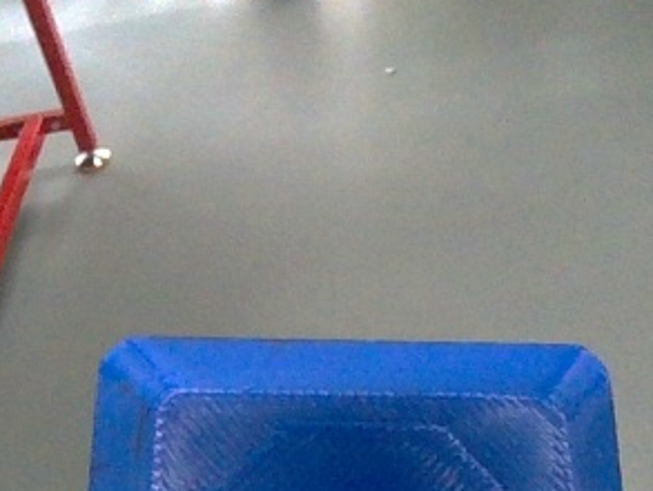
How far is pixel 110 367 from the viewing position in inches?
2.77

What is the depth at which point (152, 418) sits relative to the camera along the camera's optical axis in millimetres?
67

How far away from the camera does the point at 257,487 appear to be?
0.066 metres

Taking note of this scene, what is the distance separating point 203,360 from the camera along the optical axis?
0.071 meters

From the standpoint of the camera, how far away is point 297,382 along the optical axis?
0.225 ft

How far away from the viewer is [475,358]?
7.2cm

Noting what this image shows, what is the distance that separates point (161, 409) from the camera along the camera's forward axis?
0.066m

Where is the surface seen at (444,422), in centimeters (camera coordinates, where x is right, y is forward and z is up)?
(0.9, 6.8, -1.3)

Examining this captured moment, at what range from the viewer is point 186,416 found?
66 mm

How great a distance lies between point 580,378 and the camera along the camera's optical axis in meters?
0.071
